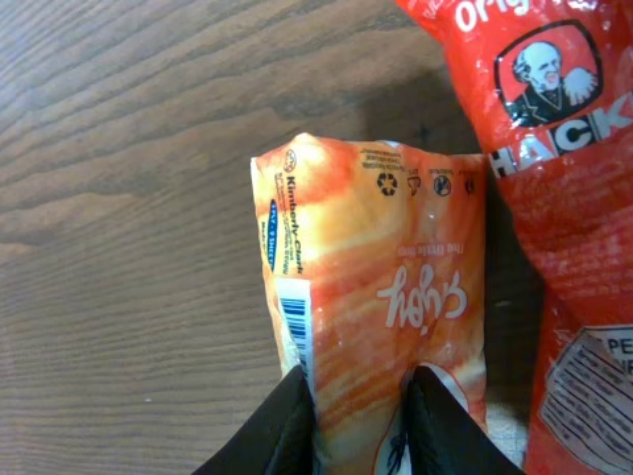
Which is more close to camera, pixel <91, 177> or pixel <361, 351>? Tell me briefly. Answer: Between pixel <91, 177> and pixel <361, 351>, the lens is nearest to pixel <361, 351>.
In terms of distance to the camera, which is greater: pixel <401, 33> or pixel <590, 123>? Tell me briefly. Answer: Of pixel <401, 33> and pixel <590, 123>, the one sitting further away is pixel <401, 33>.
If I'm looking through this camera, how far away is pixel <211, 221>? Tell me briefly. Answer: Pixel <211, 221> sits 16.5 centimetres from the camera.
